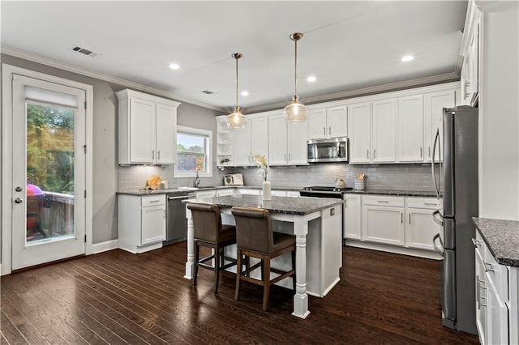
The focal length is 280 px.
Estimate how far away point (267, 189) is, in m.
3.262
